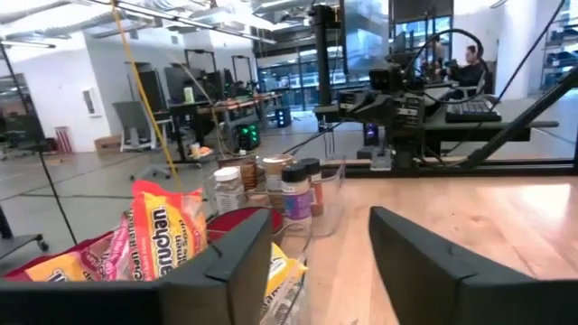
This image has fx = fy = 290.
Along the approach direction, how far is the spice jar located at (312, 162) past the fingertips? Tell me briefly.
Roughly 41.0 cm.

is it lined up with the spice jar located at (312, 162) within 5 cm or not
no

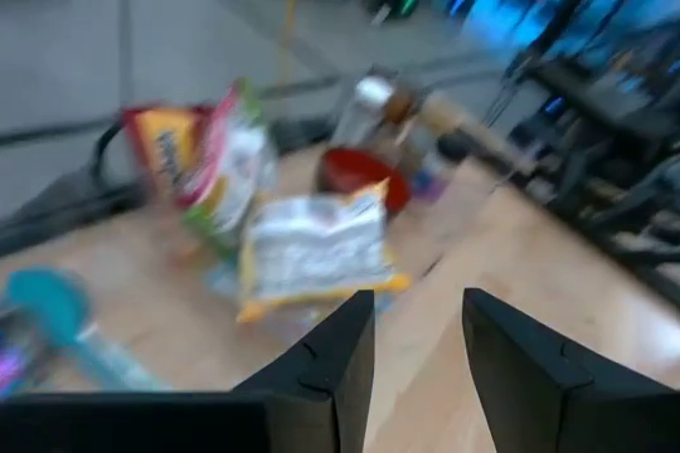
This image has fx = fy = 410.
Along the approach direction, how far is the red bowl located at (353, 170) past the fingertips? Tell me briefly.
Roughly 39.9 cm.

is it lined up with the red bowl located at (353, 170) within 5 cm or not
no

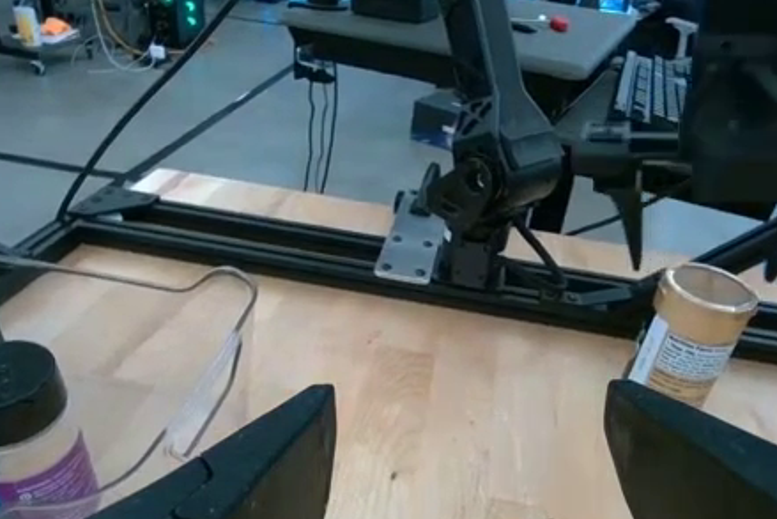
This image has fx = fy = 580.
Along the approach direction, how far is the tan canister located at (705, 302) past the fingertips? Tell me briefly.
Roughly 24.0 cm.

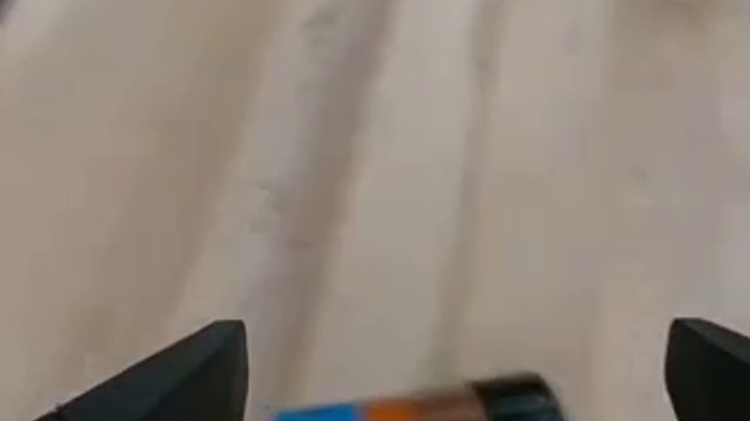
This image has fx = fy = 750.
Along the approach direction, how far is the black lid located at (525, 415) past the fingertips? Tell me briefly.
Roughly 6.5 cm.

